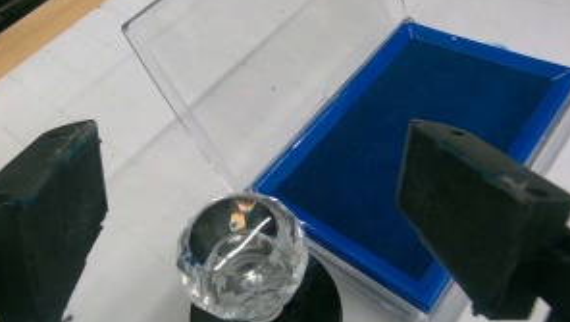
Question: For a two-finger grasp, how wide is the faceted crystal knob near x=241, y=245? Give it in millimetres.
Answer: 33 millimeters

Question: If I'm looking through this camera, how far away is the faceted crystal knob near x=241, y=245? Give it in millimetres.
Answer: 105 millimeters

